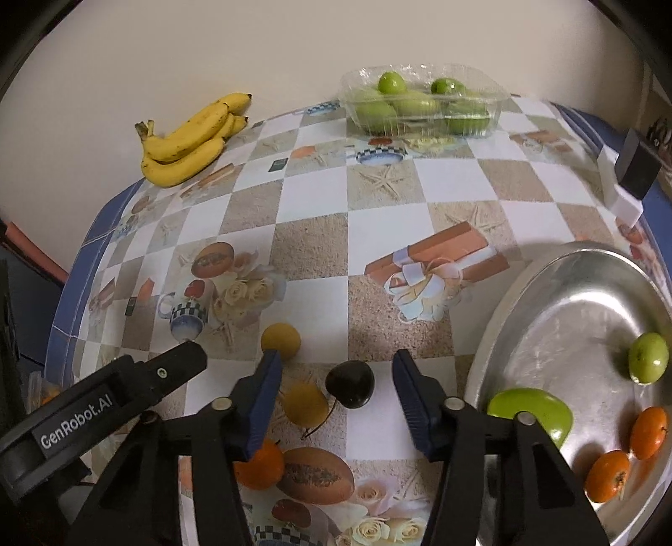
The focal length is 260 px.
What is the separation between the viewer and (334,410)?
0.146 meters

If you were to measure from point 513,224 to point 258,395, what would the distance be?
0.694ft

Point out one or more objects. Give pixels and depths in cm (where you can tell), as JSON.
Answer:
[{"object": "small green fruit", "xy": [648, 357]}, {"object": "dark plum", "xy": [350, 383], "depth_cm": 13.4}, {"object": "large green fruit", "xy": [539, 402], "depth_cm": 9.1}, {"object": "bench", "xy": [378, 235], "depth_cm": 19.3}, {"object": "orange", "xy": [258, 464], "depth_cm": 11.6}]

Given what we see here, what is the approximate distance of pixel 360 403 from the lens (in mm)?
134

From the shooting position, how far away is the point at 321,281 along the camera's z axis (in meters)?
0.188

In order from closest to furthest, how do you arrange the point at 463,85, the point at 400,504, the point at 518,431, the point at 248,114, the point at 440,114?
the point at 518,431 < the point at 400,504 < the point at 440,114 < the point at 463,85 < the point at 248,114

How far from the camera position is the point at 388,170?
222 mm

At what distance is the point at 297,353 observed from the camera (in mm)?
168

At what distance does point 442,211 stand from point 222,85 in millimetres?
397

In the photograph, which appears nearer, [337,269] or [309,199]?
[337,269]

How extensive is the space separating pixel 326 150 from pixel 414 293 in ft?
0.638

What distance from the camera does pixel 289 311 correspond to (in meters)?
0.184

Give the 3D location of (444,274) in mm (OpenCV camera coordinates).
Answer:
(76, -10, 166)

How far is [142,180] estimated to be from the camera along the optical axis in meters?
0.424

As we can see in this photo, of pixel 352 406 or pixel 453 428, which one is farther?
pixel 352 406

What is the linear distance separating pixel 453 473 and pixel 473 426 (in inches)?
0.81

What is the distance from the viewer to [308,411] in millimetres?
132

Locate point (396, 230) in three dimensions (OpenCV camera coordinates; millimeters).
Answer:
(47, -45, 191)
